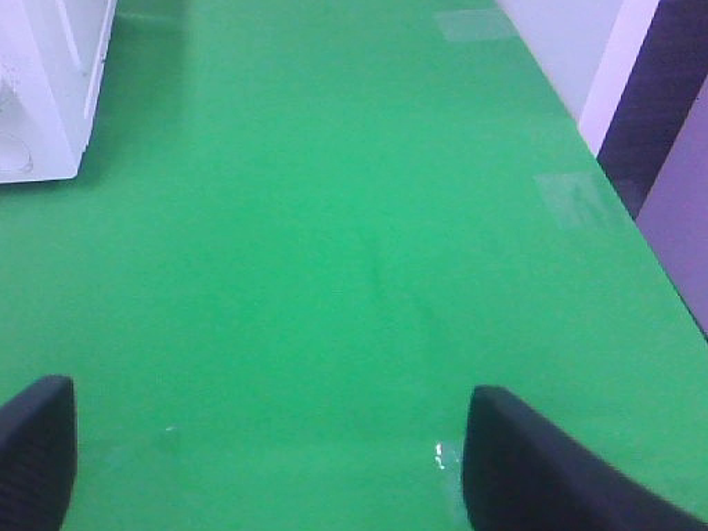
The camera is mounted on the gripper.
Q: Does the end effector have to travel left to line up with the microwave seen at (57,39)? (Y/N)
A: Y
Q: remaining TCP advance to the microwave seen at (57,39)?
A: Approx. 400 millimetres
